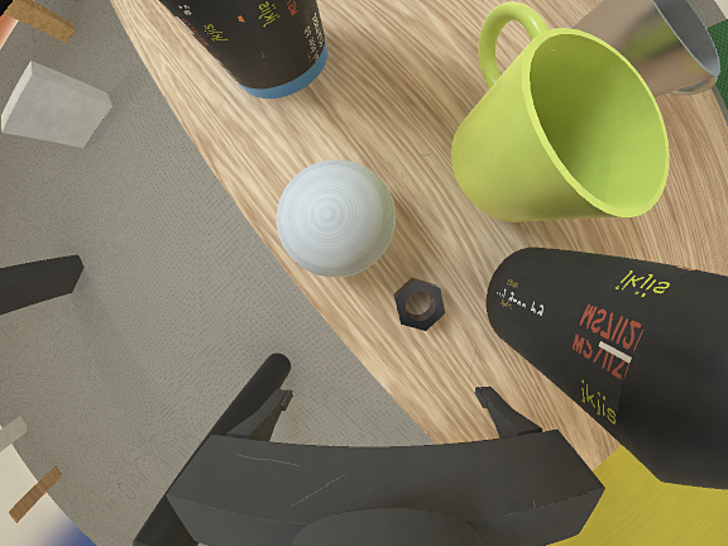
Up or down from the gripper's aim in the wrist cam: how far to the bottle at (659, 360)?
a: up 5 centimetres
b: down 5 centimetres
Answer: a: up 5 centimetres
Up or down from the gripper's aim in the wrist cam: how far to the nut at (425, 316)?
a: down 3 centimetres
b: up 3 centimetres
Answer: b: up 3 centimetres
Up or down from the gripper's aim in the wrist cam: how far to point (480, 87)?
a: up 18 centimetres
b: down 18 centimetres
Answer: a: up 18 centimetres
